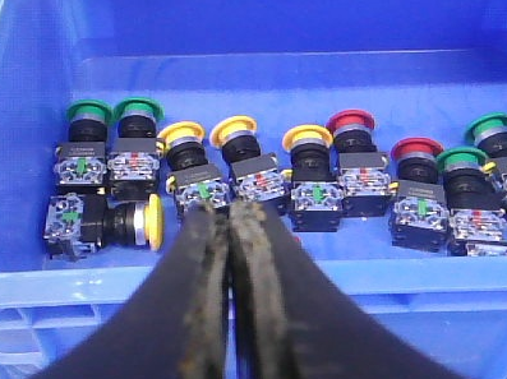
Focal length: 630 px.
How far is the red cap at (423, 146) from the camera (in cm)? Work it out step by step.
Real size ≈ 3.4 cm
Edge pixels: (393, 151), (441, 144)
Apparent size = sqrt((441 - 393)^2 + (151 - 144)^2) = 49 px
Depth = focal length * real size / apparent size = 630 * 3.4 / 49 = 43.7 cm
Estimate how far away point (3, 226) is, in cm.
34.6
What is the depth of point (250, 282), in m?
0.088
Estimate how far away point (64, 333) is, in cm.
27.7
